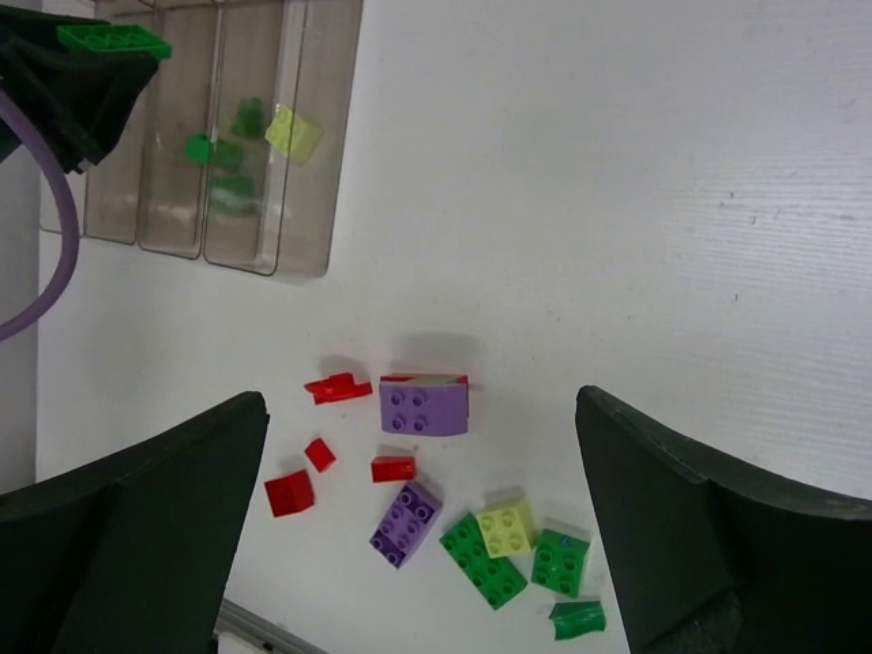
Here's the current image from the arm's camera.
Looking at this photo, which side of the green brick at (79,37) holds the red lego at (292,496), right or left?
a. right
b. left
a. right
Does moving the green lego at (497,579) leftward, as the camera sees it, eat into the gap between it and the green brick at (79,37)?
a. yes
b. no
a. yes
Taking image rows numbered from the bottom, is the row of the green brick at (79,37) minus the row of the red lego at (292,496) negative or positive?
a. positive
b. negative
a. positive
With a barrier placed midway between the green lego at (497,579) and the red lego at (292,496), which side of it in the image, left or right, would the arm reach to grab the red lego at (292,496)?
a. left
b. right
a. left
